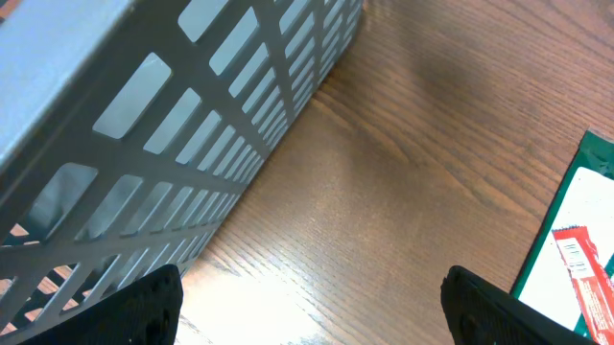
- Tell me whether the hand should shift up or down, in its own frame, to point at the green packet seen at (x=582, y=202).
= down
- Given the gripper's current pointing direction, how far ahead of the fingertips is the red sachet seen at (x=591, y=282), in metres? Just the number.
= 0.128
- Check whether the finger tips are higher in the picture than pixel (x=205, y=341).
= yes
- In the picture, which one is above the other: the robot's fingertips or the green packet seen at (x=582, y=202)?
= the green packet seen at (x=582, y=202)
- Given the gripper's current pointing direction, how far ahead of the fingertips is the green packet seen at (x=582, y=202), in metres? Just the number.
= 0.170
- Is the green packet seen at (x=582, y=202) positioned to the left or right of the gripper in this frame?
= right
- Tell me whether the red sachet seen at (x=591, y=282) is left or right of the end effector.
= right
